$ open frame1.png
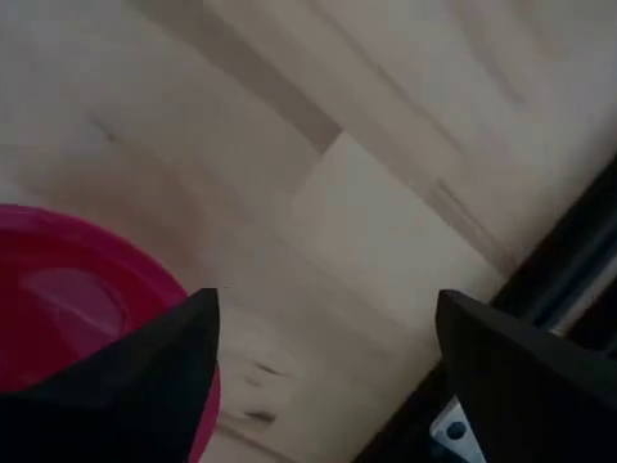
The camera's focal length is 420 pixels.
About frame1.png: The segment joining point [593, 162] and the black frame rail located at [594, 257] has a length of 1.8 inches.
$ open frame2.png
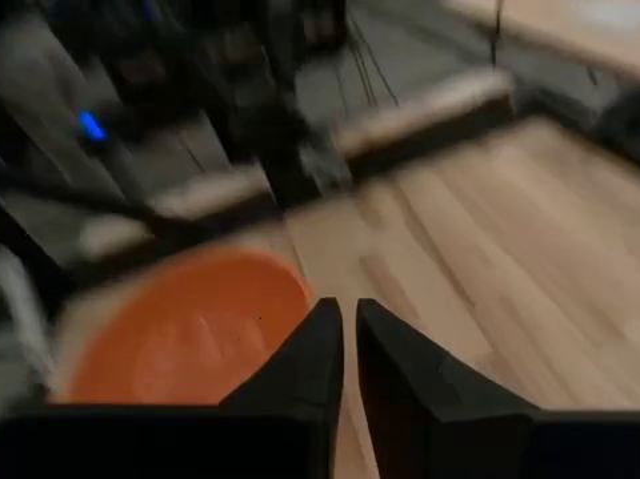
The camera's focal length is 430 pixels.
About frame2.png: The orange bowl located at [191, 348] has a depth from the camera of 16.1 inches.
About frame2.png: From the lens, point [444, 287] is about 17.2 inches away.
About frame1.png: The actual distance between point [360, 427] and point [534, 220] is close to 5.3 inches.
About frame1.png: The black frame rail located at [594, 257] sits 8.1 inches from the camera.
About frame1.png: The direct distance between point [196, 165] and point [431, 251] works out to 4.5 inches.
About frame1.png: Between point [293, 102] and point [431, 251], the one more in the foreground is point [293, 102].
